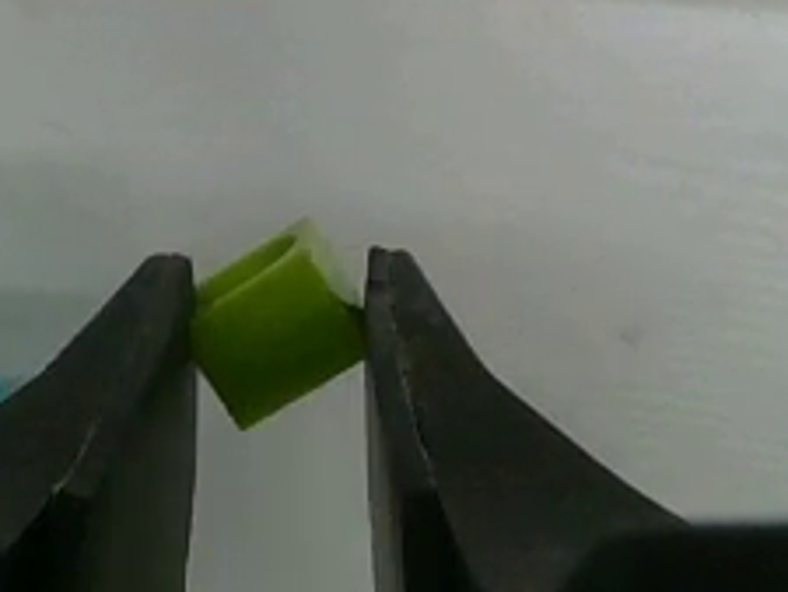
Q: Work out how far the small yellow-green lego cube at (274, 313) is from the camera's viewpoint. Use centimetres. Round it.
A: 14
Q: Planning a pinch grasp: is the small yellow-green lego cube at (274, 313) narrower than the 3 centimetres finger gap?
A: yep
